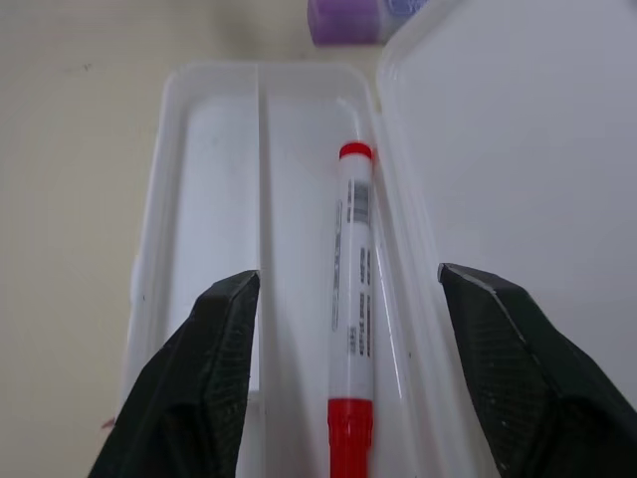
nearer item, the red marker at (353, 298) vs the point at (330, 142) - The red marker at (353, 298).
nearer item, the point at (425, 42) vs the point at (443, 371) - The point at (443, 371).
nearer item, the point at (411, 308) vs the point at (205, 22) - The point at (411, 308).
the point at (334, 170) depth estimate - 169 mm.
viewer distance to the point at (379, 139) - 169 mm.
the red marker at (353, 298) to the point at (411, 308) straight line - 20 mm.
